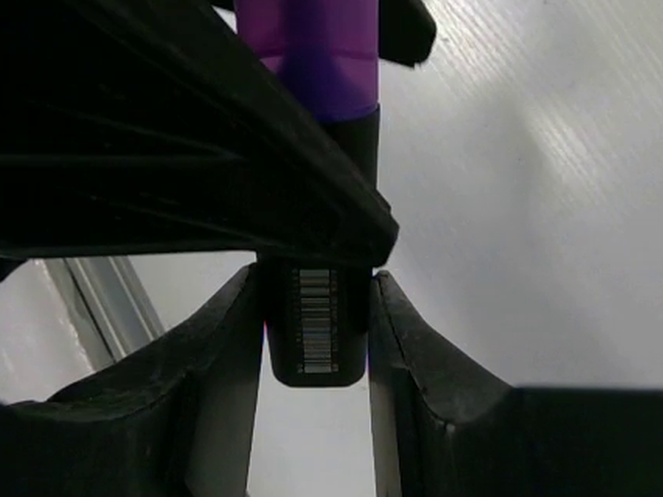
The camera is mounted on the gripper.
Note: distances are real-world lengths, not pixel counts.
<question>Estimate the distance that separates the spot at pixel (179, 34) and the spot at pixel (615, 75). Reply in plain English.</question>
<answer>It comes to 0.28 metres.</answer>
<question>Estimate the distance that separates the spot at pixel (492, 326) and the spot at pixel (433, 134). Reply in plain English.</question>
<answer>It comes to 0.11 metres.</answer>
<question>Estimate the distance that separates the spot at pixel (193, 280) and the spot at pixel (244, 392). Reply in plain English.</question>
<answer>It comes to 0.31 metres.</answer>
<question>Estimate how far from the lens the spot at pixel (615, 75) is. Reply in plain English.</question>
<answer>Depth: 0.30 metres.</answer>
<question>Camera distance of the spot at pixel (179, 34)? Reply in plain English.</question>
<answer>The camera is 0.08 metres from the spot at pixel (179, 34).</answer>
<question>Please tell me the depth of the spot at pixel (492, 326) as seen from the camera. Reply in plain English.</question>
<answer>It's roughly 0.33 metres from the lens.</answer>
<question>Which is further into the scene, the spot at pixel (232, 59) or the spot at pixel (193, 280)? Reply in plain English.</question>
<answer>My answer is the spot at pixel (193, 280).</answer>
